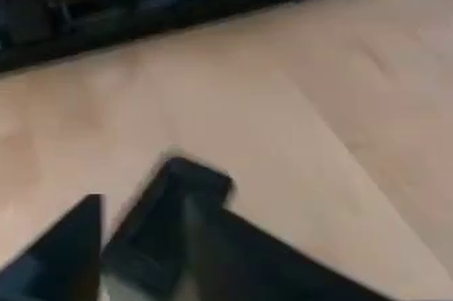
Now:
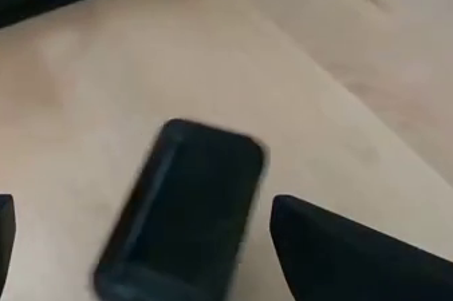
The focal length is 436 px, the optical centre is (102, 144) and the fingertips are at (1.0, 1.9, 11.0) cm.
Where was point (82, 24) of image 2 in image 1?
[127, 65]
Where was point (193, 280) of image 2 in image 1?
[162, 261]
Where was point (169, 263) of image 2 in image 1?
[152, 251]
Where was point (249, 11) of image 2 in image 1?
[272, 68]
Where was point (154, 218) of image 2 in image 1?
[148, 220]
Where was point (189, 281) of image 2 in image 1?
[160, 262]
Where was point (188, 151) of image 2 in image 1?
[177, 179]
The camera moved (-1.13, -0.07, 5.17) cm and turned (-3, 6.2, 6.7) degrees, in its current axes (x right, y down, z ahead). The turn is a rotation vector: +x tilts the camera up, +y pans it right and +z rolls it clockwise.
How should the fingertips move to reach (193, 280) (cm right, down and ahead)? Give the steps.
Same point in image 1: (162, 261)
Lens distortion: small
Without the rotation = (162, 261) rotated by (3, -6.2, -6.7) degrees = (126, 231)
Disparity in x = 126 − 193 = -67 px
Pixels from centre = 126 − 102 = 24 px
Depth = (focal length × move right − pixels from centre × move ahead) ÷ disparity = (436 × (-1.13) − 24 × 5.17) ÷ (-67) = (-492.68 − 124.08) ÷ (-67) = -616.76 ÷ (-67) = 9.2 cm
Right of the camera = (x − centre x) × depth ÷ focal length = (193 − 102) × 9.2 ÷ 436 = 1.9 cm
Down from the camera = (y − centre y) × depth ÷ focal length = (280 − 144) × 9.2 ÷ 436 = 2.9 cm
From the fingertips = (right, down, depth) − fingertips = (1.9, 2.9, 9.2) − (1.0, 1.9, 11.0) = (0.9, 1.0, -1.8) cm
Between the fingers? yes
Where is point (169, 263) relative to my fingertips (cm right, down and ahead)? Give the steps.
Same point in image 1: (152, 251)
Lens distortion: small
Without the rotation = (152, 251) rotated by (3, -6.2, -6.7) degrees = (115, 223)
Disparity in x = 115 − 169 = -54 px
Pixels from centre = 115 − 102 = 13 px
Depth = (focal length × move right − pixels from centre × move ahead) ÷ disparity = (436 × (-1.13) − 13 × 5.17) ÷ (-54) = (-492.68 − 67.21) ÷ (-54) = -559.89 ÷ (-54) = 10.4 cm
Right of the camera = (x − centre x) × depth ÷ focal length = (169 − 102) × 10.4 ÷ 436 = 1.6 cm
Down from the camera = (y − centre y) × depth ÷ focal length = (263 − 144) × 10.4 ÷ 436 = 2.8 cm
From the fingertips = (right, down, depth) − fingertips = (1.6, 2.8, 10.4) − (1.0, 1.9, 11.0) = (0.6, 0.9, -0.6) cm
Between the fingers? yes
